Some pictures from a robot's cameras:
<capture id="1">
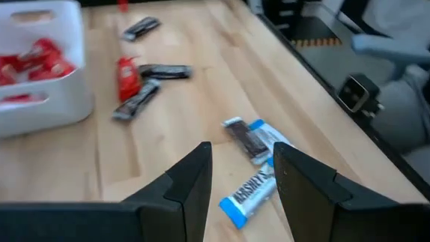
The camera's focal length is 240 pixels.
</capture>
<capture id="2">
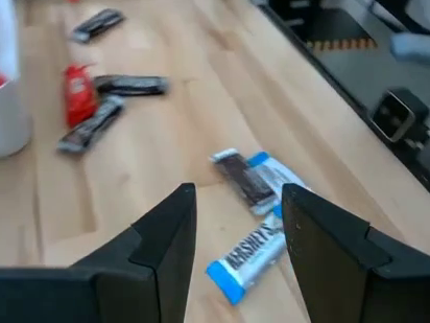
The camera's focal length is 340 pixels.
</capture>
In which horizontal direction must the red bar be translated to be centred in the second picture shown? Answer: right
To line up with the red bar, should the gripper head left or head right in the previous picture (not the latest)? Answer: left
